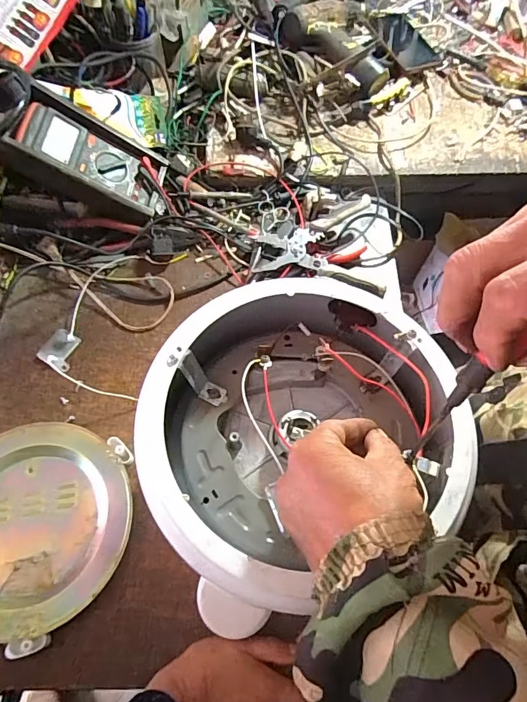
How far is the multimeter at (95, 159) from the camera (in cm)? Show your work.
Edge pixels: (22, 120), (157, 200)
Actual span ≈ 20.8 cm
Span in the image = √((157 − 22)² + (200 − 120)²) = 157 px
Focal length ≈ 440 px
Distance from the camera = focal length × actual span / span in the image = 440 × 20.8 / 157 = 58.3 cm
